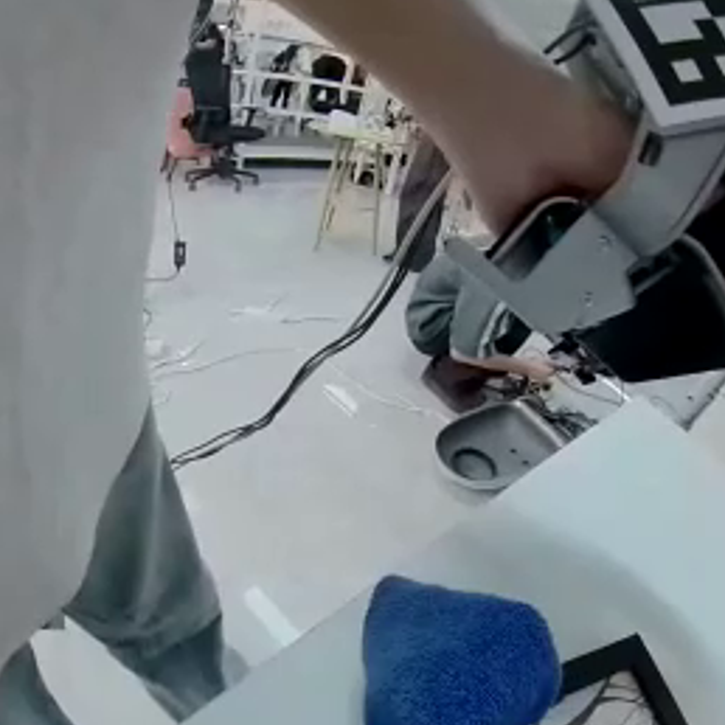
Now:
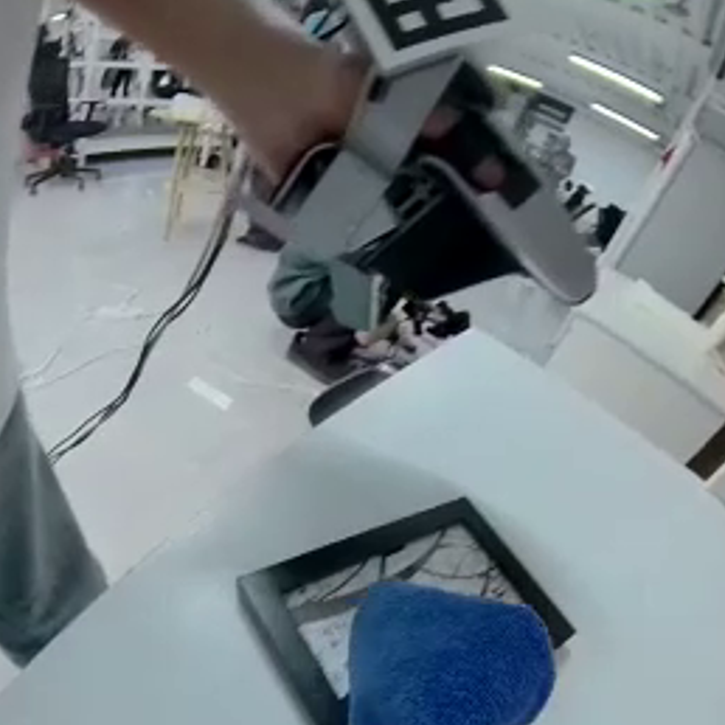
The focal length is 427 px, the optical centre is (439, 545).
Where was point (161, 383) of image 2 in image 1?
[296, 390]
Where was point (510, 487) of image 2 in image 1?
[679, 616]
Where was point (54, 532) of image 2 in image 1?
[170, 545]
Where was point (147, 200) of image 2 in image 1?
[299, 209]
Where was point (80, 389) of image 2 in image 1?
[217, 383]
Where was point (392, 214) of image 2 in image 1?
[630, 294]
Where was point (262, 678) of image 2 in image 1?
out of view
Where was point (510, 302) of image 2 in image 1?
hidden
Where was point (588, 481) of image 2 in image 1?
out of view
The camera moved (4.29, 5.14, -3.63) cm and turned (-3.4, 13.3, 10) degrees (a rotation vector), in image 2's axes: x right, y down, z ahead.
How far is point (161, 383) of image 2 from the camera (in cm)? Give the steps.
Match in image 1: (296, 390)
Lens distortion: too large to triangulate
Depth by eye: about 124.9 cm
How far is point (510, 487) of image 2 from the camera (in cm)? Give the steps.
Match in image 1: (679, 616)
Lens distortion: too large to triangulate
Depth by eye: about 31.9 cm
